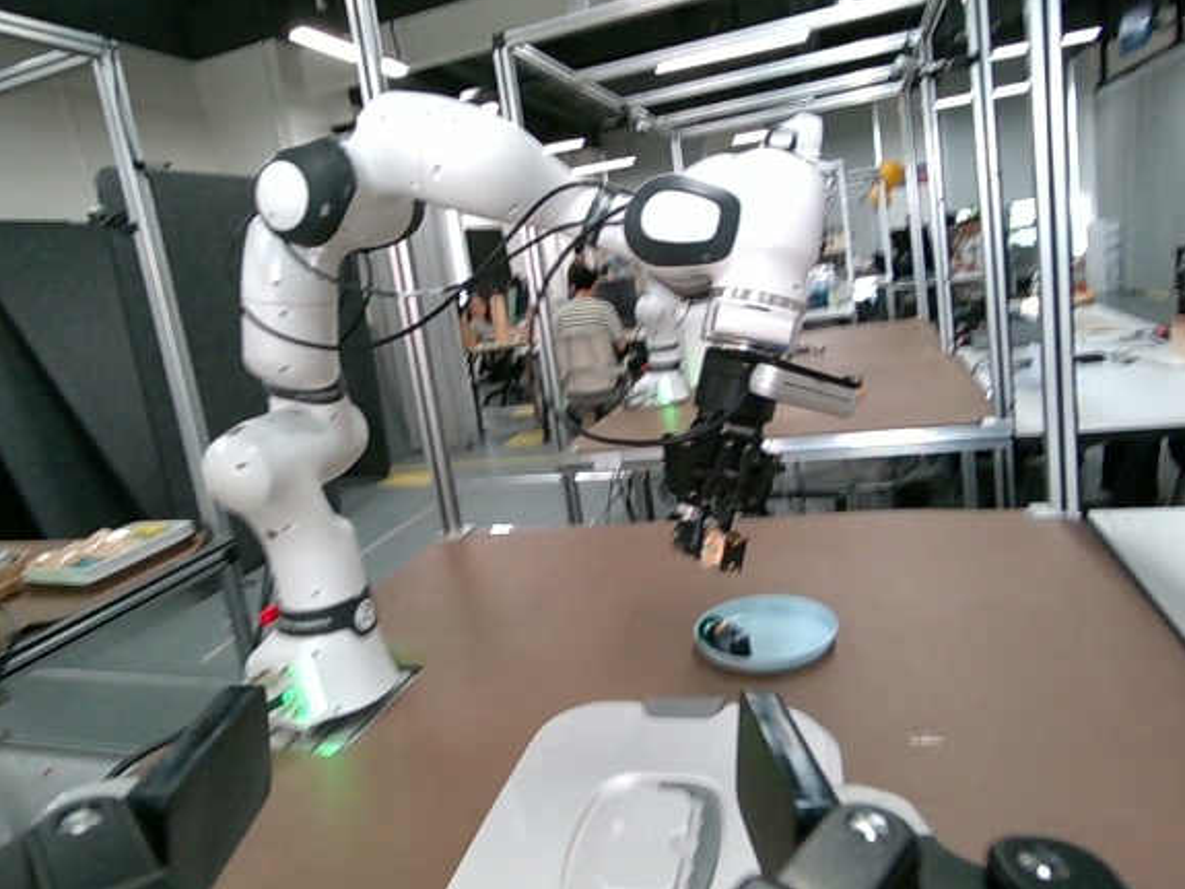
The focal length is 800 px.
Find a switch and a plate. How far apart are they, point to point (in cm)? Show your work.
Switch: at (712, 543), depth: about 76.8 cm
Plate: at (765, 634), depth: about 106.0 cm
Offset in the image plane: about 21.0 cm
Depth offset = 106.0 - 76.8 = 29.2 cm
Distance = sqrt(offset in the image plane^2 + depth offset^2) = sqrt(21.0^2 + 29.2^2) = 36.0 cm
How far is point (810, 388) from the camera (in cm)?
71.2
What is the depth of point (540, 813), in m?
0.545
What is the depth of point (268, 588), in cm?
109.6
